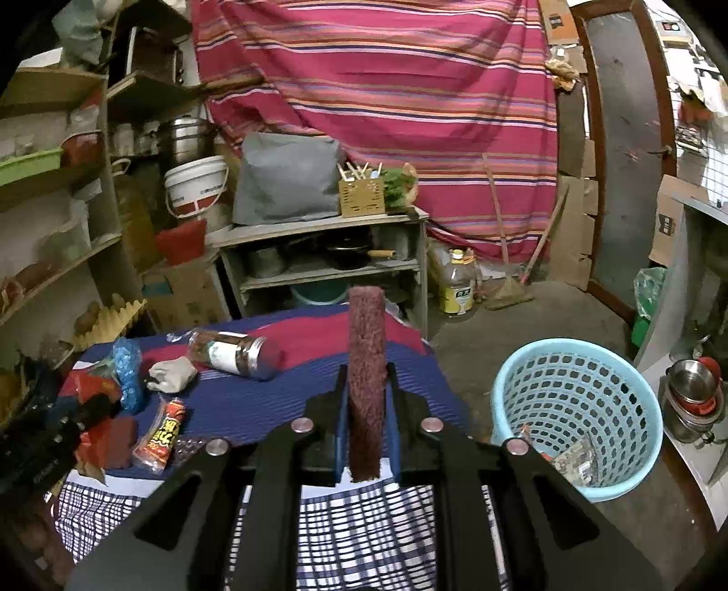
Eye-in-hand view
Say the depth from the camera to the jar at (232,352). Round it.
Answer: 34 centimetres.
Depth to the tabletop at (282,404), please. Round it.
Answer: 31 centimetres.
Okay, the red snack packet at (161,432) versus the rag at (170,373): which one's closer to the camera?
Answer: The red snack packet.
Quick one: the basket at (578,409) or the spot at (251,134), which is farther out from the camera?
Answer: The spot at (251,134).
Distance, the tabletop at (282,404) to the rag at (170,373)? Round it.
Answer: 18 centimetres.
